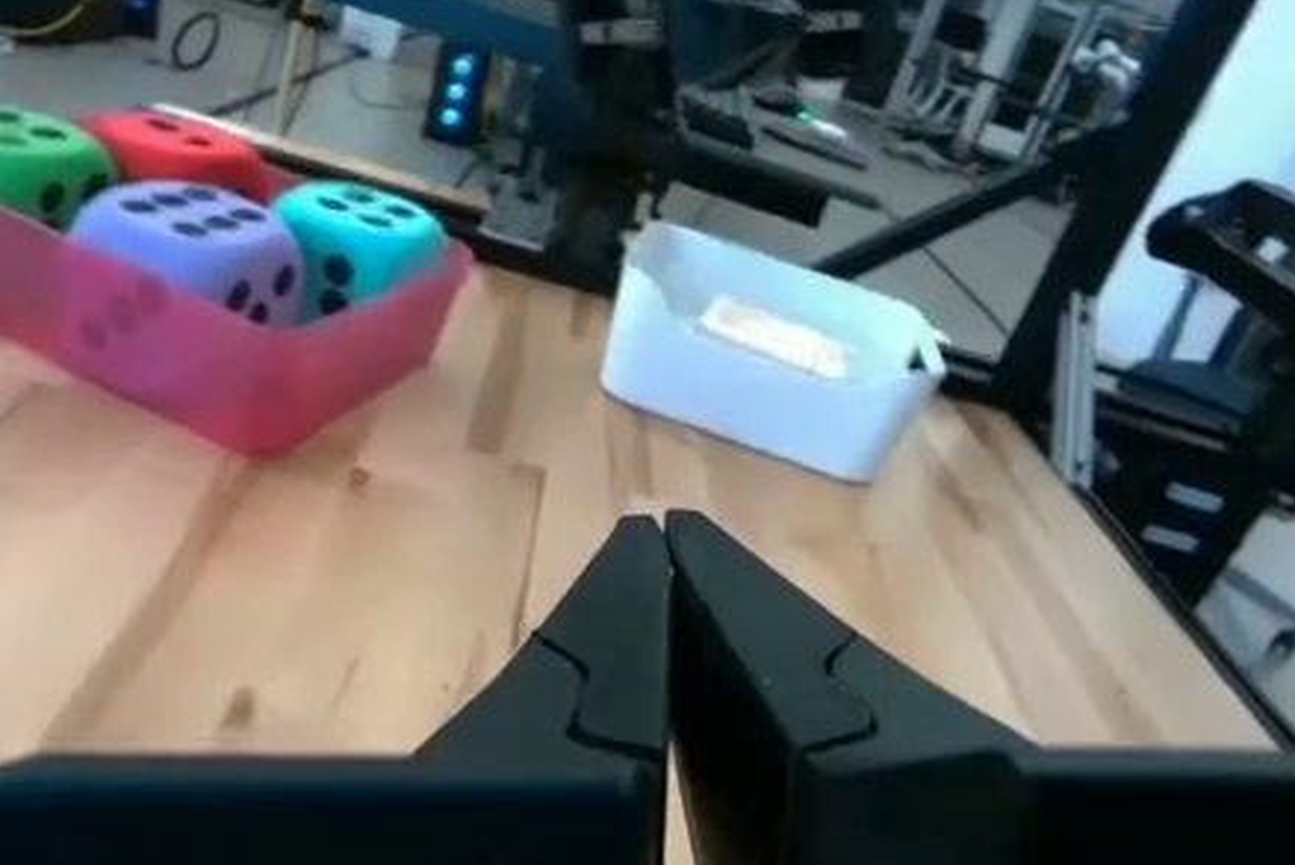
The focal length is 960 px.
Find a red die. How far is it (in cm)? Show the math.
Pixel: (169, 149)
Edges: (99, 137), (267, 167)
Apparent size = sqrt((267 - 99)^2 + (167 - 137)^2) = 171 px
Real size: about 8.8 cm
Depth = focal length * real size / apparent size = 960 * 8.8 / 171 = 49.4 cm
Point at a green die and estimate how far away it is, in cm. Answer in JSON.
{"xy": [7, 152], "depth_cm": 43.8}
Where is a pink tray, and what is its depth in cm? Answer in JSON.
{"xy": [255, 385], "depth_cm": 40.3}
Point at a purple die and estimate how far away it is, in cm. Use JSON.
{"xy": [184, 228], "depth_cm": 42.2}
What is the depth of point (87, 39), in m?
4.33
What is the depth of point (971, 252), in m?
5.01
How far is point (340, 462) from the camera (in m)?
0.44
